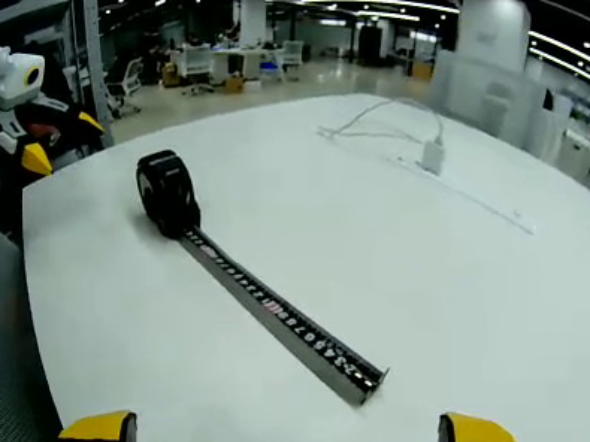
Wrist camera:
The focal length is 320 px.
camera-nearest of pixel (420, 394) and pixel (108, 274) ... Pixel (420, 394)
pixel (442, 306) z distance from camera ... 0.248 metres
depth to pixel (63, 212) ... 0.388 metres
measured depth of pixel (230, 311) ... 0.240 metres
